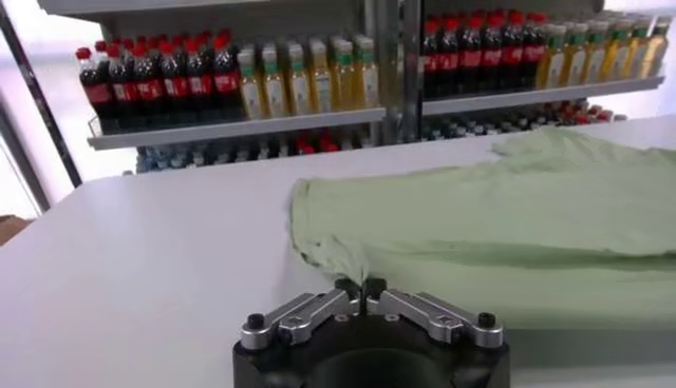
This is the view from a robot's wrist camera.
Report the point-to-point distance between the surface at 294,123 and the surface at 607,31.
roughly 107 cm
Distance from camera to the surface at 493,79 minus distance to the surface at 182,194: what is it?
roughly 65 cm
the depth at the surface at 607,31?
roughly 113 cm
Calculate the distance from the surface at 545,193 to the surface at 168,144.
roughly 122 cm
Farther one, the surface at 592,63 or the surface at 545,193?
the surface at 592,63
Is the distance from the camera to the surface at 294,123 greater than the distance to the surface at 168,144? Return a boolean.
false
